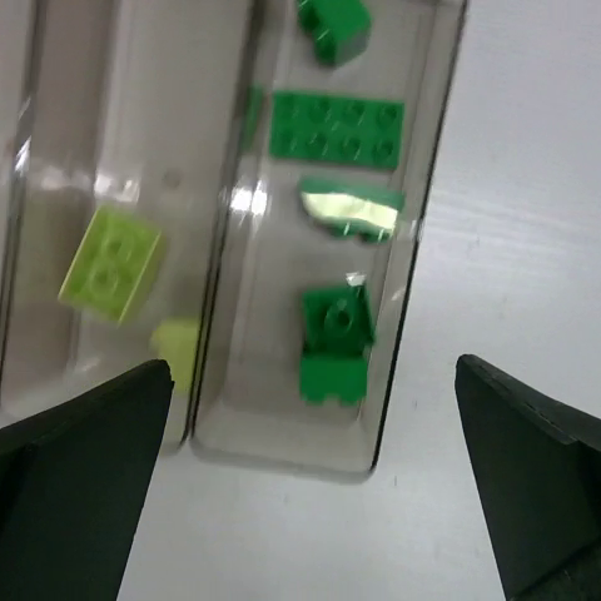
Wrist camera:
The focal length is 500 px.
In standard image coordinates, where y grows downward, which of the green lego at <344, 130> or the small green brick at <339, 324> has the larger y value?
the small green brick
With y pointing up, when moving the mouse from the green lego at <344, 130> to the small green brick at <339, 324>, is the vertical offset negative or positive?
negative
